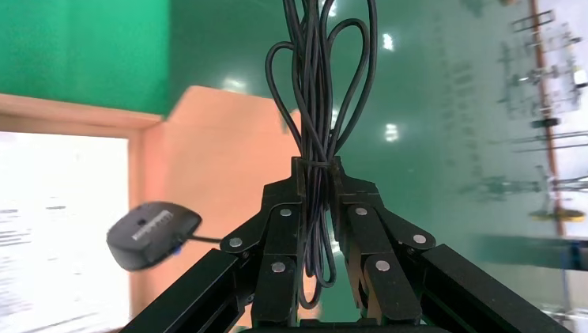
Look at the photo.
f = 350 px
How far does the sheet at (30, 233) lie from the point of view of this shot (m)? 0.332 meters
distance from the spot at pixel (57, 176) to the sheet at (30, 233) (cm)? 6.0 centimeters
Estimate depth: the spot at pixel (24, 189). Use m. 0.331 meters
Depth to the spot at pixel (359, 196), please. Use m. 0.123 meters
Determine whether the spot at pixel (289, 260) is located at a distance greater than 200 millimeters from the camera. no
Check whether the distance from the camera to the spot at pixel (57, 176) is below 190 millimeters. no
